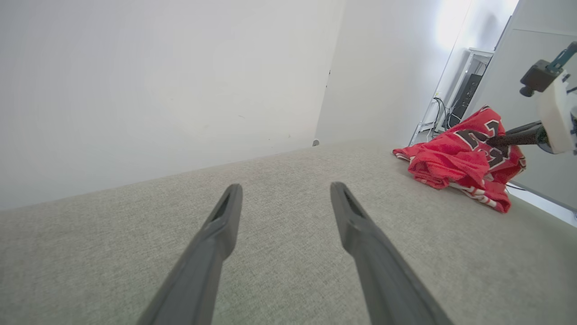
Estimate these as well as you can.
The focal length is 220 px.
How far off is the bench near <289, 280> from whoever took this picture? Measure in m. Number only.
0.150
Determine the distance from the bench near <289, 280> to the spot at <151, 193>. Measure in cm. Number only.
16.2
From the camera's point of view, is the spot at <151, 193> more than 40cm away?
No
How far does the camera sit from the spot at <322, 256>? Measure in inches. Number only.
6.7
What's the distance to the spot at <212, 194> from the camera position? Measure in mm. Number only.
227
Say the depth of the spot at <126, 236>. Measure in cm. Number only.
17.0
